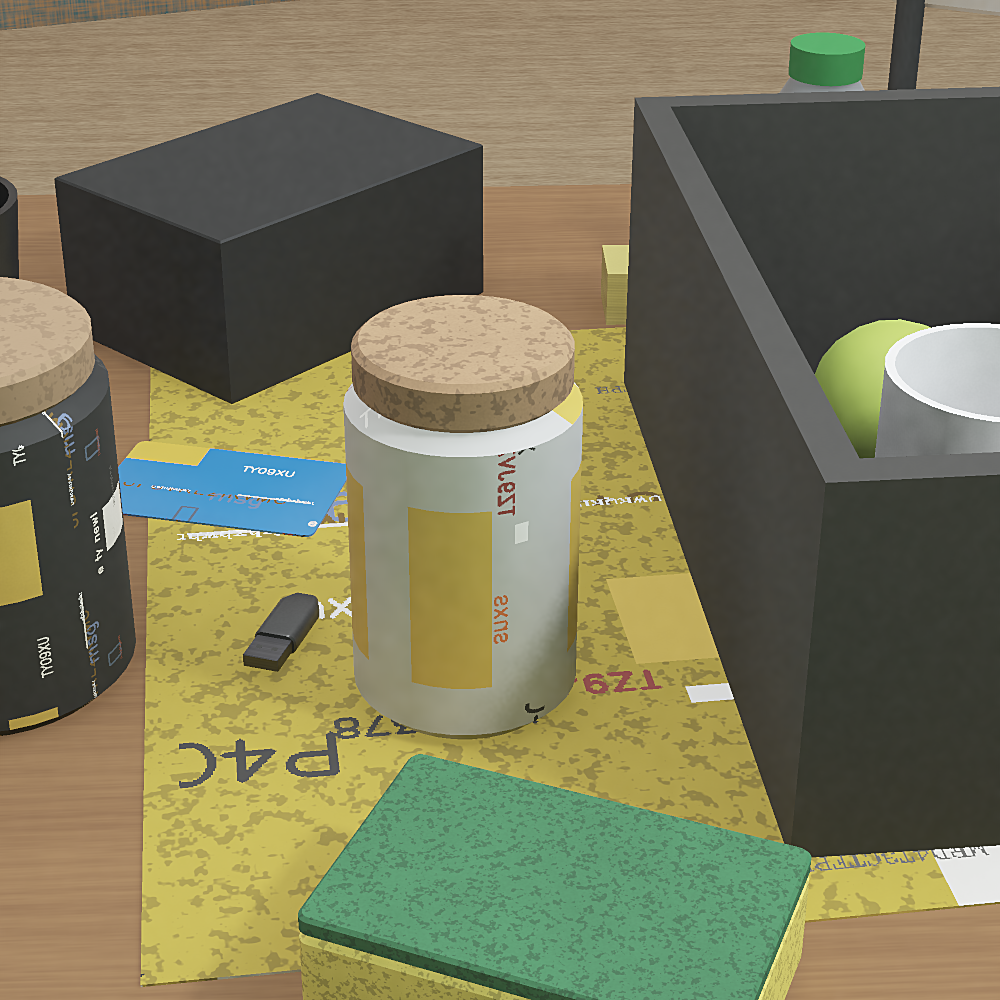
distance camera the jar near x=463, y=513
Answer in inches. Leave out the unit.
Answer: 22.1
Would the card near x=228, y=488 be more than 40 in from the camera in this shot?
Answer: no
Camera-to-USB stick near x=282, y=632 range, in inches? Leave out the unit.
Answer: 25.4
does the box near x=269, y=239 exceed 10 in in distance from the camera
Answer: yes
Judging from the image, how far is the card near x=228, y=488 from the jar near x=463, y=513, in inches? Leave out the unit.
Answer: 7.9
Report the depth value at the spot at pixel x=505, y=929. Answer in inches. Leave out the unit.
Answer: 19.0
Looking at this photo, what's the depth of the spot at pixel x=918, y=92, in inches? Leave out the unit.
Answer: 30.1
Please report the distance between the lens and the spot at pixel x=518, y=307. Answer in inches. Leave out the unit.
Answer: 23.2
